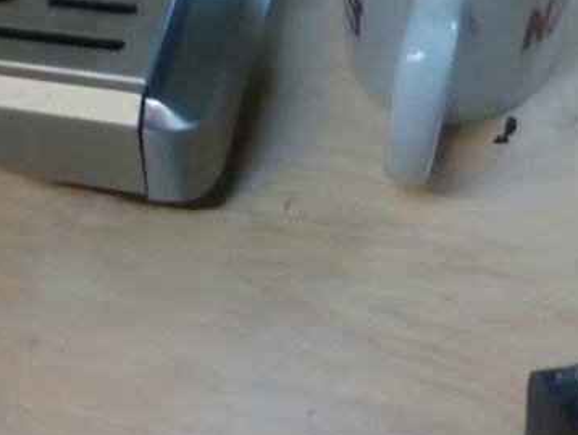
**Question:** How far apart, point to point, are pixel (4, 110) and pixel (94, 209)? I need it in cm. Leave out the unit.
**Answer:** 5.7

**Question:** How far apart, point to point, are pixel (436, 277) and pixel (454, 162)? I need it in cm. Leave out the unit.
**Answer:** 4.9

**Question:** How far apart, point to point, are pixel (517, 308) and pixel (427, 151)? I need it in cm. Leave out the unit.
**Answer:** 6.8

**Question:** For pixel (94, 209) and pixel (427, 151), which is farther from the camera?
**Answer:** pixel (94, 209)

**Question:** If I'm looking through this camera, how far away is pixel (517, 308)? I need it in cm. Leave out the unit.
**Answer:** 35.5

**Question:** How much farther than pixel (4, 110) is pixel (347, 80) from the camera? I need it in cm. Leave out the unit.
**Answer:** 5.9

